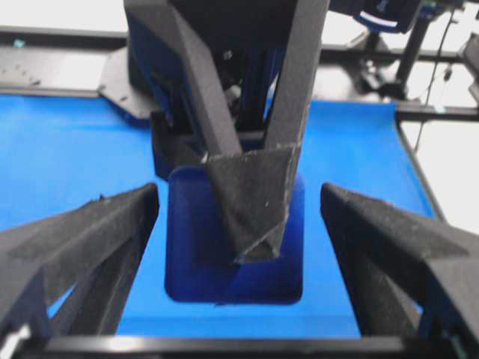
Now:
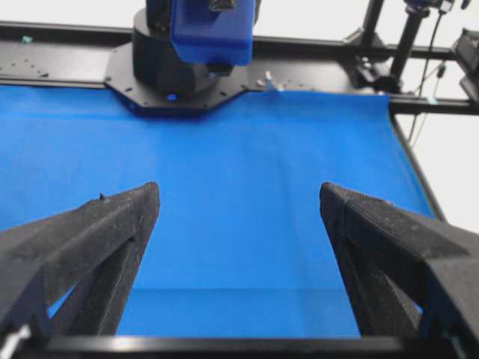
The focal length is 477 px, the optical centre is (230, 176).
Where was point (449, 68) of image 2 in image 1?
[455, 70]
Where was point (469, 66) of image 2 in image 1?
[477, 70]
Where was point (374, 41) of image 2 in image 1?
[379, 45]
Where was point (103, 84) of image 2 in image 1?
[97, 93]
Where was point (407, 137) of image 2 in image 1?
[413, 146]
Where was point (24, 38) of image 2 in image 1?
[15, 42]
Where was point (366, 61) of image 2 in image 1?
[370, 66]
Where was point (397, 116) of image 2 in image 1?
[402, 124]
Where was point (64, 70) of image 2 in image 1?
[57, 78]
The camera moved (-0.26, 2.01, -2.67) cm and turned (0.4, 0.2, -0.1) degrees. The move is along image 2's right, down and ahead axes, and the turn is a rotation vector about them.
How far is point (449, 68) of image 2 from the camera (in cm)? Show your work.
Same point in image 1: (455, 70)
Lens distortion: small
With the camera's turn undone = (455, 70) rotated by (-0.4, -0.2, 0.1) degrees = (453, 74)
Disparity in y = 74 - 68 = 6 px, too small to triangulate
Depth ≈ 83.6 cm
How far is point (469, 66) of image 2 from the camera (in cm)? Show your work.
Same point in image 1: (477, 70)
Lens distortion: small
With the camera's turn undone = (477, 70) rotated by (-0.4, -0.2, 0.1) degrees = (475, 74)
Disparity in y = 74 - 66 = 8 px, too small to triangulate
Depth ≈ 79.7 cm
